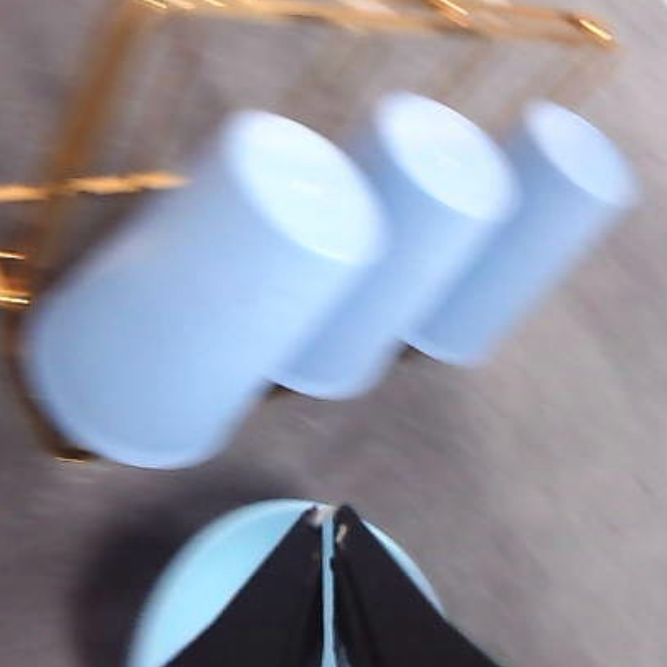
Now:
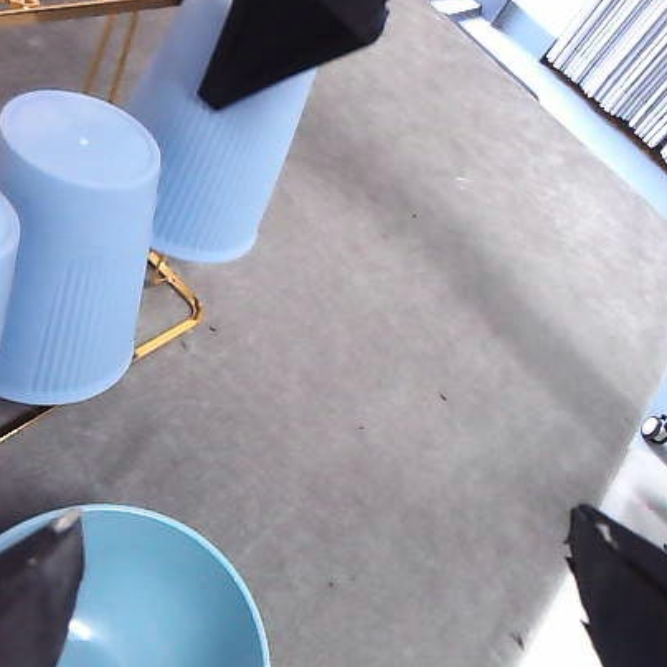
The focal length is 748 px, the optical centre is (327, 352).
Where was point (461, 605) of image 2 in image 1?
out of view
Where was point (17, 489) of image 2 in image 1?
[242, 462]
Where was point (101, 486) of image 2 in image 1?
[315, 481]
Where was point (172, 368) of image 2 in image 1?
[399, 382]
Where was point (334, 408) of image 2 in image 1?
[534, 465]
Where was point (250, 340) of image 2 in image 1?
[469, 371]
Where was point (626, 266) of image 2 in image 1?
out of view
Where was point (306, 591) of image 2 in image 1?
hidden
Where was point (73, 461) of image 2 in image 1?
[294, 445]
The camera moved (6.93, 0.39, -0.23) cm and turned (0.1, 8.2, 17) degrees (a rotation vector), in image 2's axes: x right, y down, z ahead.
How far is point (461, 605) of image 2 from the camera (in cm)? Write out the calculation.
Match in image 1: out of view, so can't triangulate
Depth by eye ~ 41.8 cm
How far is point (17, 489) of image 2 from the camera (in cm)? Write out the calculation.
Match in image 1: (242, 462)
Lens distortion: small
With the camera's turn undone = (242, 462) rotated by (-0.1, -8.2, -17) degrees = (170, 502)
Shift in x = 170 - 17 = 153 px
Pixels from centre = 170 - 327 = -157 px
Depth = (focal length * move right - pixels from centre * move ahead) / shift = (748 * 6.93 - (-157) * (-0.23)) / 153 = (5183.64 - 36.11) / 153 = 5147.53 / 153 = 33.6 cm
